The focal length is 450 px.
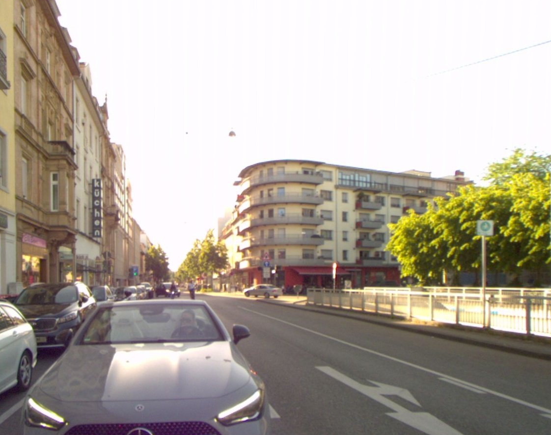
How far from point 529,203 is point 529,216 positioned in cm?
76

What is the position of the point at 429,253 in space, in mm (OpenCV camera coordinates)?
(10387, 2800, 35084)

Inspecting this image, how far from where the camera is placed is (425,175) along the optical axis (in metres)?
79.8

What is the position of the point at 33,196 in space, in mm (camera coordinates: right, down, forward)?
(-11618, -1138, 19898)

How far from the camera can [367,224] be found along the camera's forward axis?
70.1 meters

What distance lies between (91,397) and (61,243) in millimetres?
23519

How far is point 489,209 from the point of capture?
1226 inches

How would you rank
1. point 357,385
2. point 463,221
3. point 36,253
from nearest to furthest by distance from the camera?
1. point 357,385
2. point 36,253
3. point 463,221

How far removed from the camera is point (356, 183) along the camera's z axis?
71.5 metres

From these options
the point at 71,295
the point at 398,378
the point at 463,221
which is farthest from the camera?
the point at 463,221

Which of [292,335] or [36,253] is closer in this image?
[292,335]

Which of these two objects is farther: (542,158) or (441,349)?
(542,158)

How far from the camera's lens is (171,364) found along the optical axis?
3755 millimetres

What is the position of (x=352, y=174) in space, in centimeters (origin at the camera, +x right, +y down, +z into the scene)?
(1020, -580, 7129)

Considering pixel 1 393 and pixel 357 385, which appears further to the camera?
pixel 357 385

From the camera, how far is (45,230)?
20816 millimetres

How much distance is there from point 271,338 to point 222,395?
10.0 m

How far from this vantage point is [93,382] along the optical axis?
10.3ft

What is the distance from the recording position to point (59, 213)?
22.0m

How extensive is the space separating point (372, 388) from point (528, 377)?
11.6 ft

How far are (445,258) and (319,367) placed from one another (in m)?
26.9

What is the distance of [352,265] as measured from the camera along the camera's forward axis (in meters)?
68.5

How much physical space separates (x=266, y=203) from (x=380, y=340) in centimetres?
5105
